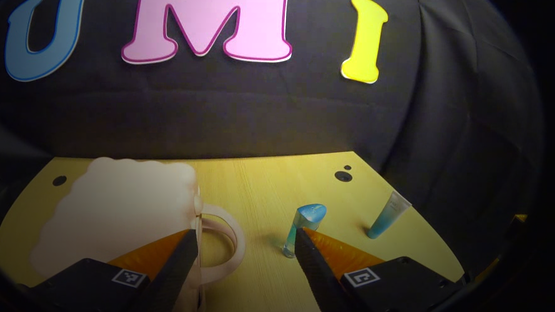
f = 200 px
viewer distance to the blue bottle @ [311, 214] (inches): 10.2
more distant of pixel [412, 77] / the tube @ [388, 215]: pixel [412, 77]
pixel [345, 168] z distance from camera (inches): 24.7
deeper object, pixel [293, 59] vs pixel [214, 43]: pixel [293, 59]
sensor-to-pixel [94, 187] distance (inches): 8.0
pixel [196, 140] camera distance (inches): 19.6
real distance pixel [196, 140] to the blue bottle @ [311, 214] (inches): 14.8
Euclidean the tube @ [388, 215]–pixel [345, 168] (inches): 12.3
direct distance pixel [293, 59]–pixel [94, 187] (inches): 18.9
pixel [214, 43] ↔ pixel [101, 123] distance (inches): 14.2
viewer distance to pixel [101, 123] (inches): 14.1
